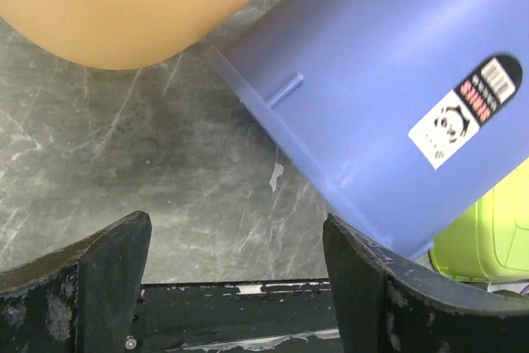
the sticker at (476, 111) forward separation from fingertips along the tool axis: 0.081 metres
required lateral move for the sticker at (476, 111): Right
